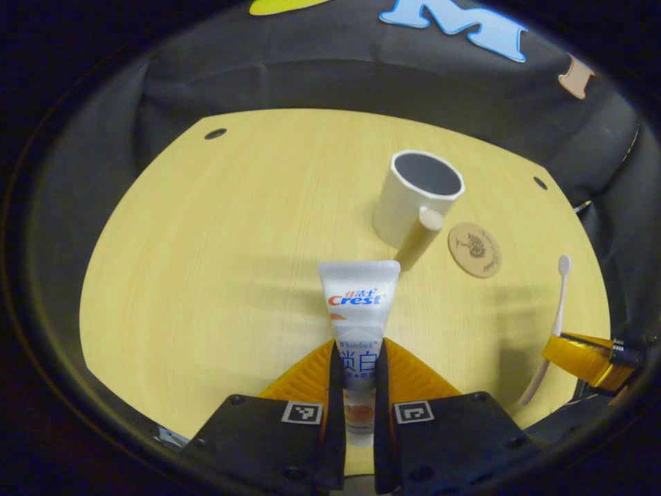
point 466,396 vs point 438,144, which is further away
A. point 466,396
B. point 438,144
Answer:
B
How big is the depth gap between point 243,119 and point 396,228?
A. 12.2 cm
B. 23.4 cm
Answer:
B
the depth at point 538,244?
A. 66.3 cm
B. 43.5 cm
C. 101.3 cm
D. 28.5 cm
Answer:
D
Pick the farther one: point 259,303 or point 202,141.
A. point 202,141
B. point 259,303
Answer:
A
